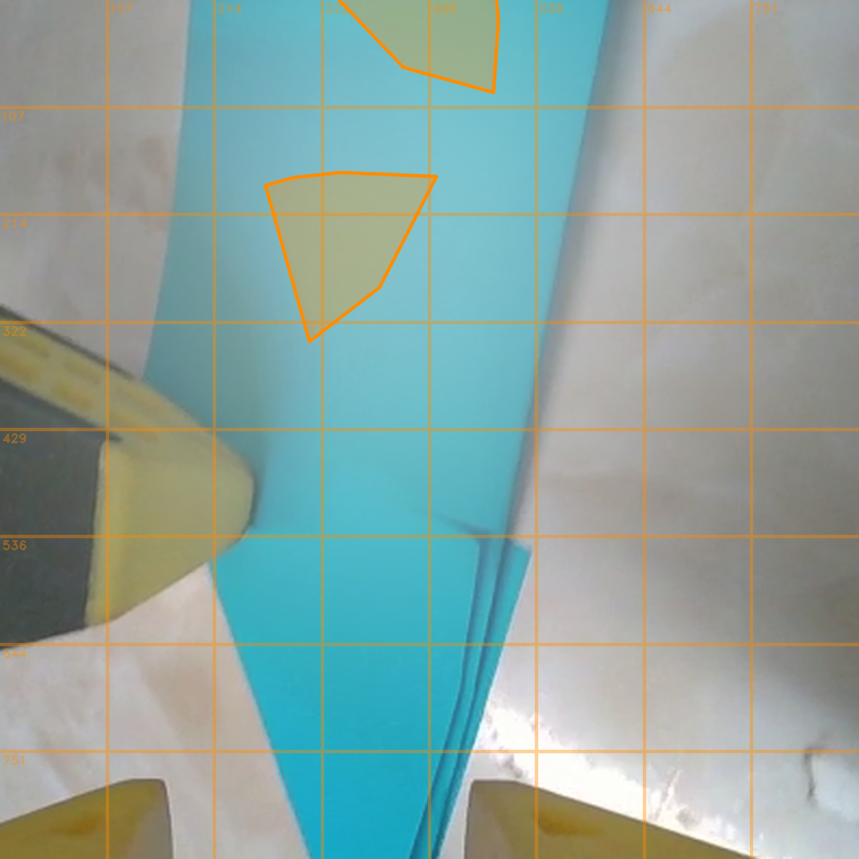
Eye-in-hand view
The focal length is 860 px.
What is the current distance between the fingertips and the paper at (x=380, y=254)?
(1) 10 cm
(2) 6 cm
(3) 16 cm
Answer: (1)
